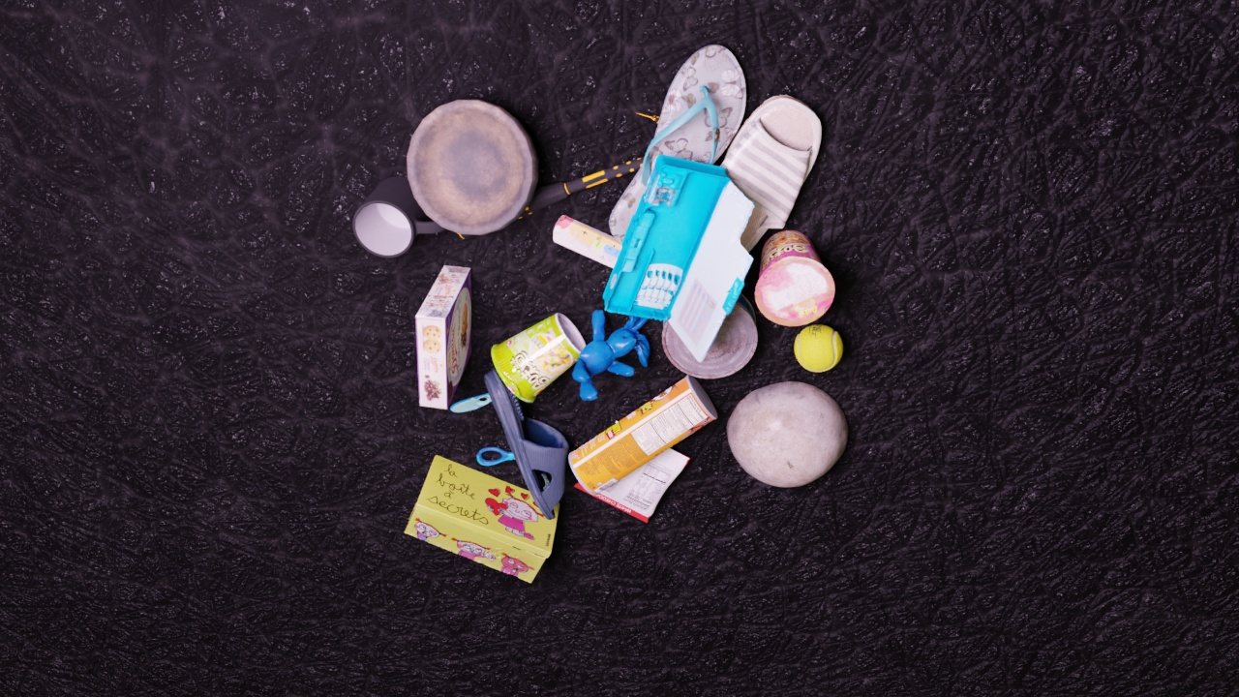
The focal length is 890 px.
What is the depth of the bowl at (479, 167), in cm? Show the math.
Opposite edges: (471, 99), (471, 235)
True span: about 16.9 cm
Apparent span = 235 - 99 = 136 px
Depth = focal length * true span / apparent span = 890 * 16.9 / 136 = 110.6 cm
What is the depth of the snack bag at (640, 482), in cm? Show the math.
Opposite edges: (591, 496), (689, 457)
True span: about 16.3 cm
Apparent span = sqrt((689 - 591)^2 + (496 - 457)^2) = 105 px
Depth = focal length * true span / apparent span = 890 * 16.3 / 105 = 138.2 cm
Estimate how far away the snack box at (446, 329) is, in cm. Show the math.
Opposite edges: (444, 265), (443, 410)
True span: about 19.6 cm
Apparent span = sqrt((444 - 443)^2 + (410 - 265)^2) = 145 px
Depth = focal length * true span / apparent span = 890 * 19.6 / 145 = 120.3 cm
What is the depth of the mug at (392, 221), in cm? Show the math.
Opposite edges: (359, 242), (417, 201)
True span: about 9.2 cm
Apparent span = sqrt((417 - 359)^2 + (242 - 201)^2) = 71 px
Depth = focal length * true span / apparent span = 890 * 9.2 / 71 = 115.3 cm
